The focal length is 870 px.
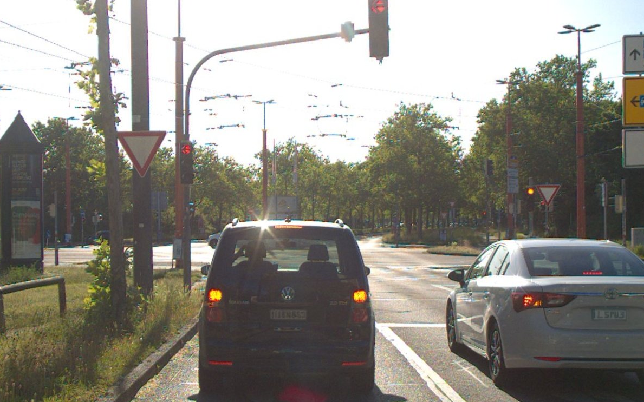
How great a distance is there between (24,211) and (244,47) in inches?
584

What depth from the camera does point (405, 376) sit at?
368 inches

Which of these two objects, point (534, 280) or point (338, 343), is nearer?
point (338, 343)

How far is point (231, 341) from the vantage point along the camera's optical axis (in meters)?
7.92

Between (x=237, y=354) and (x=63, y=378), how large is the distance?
5.35ft

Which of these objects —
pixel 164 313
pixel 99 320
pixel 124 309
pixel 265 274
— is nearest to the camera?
pixel 265 274

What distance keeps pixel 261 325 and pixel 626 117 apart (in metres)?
17.3

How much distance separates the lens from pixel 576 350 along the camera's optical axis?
815 centimetres

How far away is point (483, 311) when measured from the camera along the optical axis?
9.80 meters

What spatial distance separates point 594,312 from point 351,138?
30944 mm

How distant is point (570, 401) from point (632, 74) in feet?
55.3

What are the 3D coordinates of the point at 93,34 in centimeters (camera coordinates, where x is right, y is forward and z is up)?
(-322, 1232, 223)

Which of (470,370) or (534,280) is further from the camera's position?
(470,370)

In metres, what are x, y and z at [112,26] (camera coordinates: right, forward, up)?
(-2.94, 12.27, 2.33)

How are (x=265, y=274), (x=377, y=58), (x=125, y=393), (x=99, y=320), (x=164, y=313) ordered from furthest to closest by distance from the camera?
1. (x=377, y=58)
2. (x=164, y=313)
3. (x=99, y=320)
4. (x=265, y=274)
5. (x=125, y=393)

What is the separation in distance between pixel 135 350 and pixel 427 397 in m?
3.63

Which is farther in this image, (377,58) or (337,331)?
(377,58)

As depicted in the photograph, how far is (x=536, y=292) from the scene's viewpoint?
837 centimetres

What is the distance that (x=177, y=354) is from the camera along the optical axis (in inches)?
421

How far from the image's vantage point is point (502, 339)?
9028 mm

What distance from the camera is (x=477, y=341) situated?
10.3 m

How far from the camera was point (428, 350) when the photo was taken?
453 inches

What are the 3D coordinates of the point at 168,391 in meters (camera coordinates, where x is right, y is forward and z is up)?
(-1.48, 8.34, -1.75)
